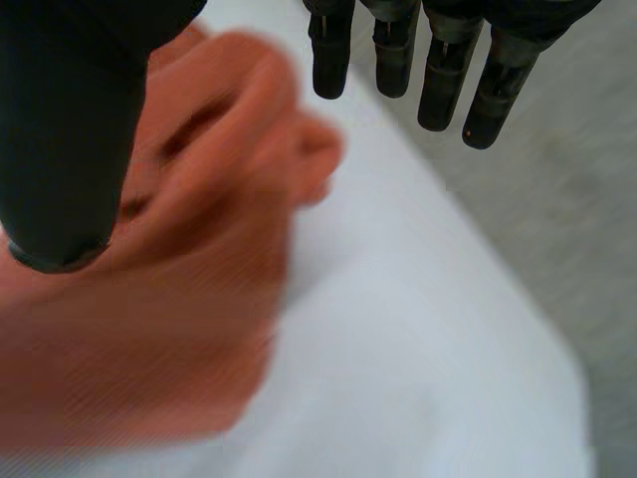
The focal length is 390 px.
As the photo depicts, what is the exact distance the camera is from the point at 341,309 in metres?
0.331

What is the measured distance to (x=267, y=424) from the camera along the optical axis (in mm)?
234

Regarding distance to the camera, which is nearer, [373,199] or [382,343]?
[382,343]

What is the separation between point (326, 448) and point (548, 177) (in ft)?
1.669

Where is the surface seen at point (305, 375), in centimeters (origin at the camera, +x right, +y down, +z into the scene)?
(-0.7, 9.7, 27.1)

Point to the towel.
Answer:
(150, 330)

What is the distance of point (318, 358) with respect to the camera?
0.286 meters

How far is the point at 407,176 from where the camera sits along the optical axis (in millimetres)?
579

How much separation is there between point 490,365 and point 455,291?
0.093 m

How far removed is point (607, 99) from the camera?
0.503m

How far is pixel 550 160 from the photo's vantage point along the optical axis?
558mm

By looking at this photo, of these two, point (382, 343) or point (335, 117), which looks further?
point (335, 117)

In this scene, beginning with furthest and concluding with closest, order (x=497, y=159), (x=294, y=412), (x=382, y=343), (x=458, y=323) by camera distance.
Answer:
(x=497, y=159) > (x=458, y=323) > (x=382, y=343) > (x=294, y=412)

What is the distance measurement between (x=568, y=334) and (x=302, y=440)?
563 mm

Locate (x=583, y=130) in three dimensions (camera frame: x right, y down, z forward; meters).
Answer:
(0.365, -0.142, 0.527)

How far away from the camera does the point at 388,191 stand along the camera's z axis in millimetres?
509

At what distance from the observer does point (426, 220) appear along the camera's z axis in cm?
54.2

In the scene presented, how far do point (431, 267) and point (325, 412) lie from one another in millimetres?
261
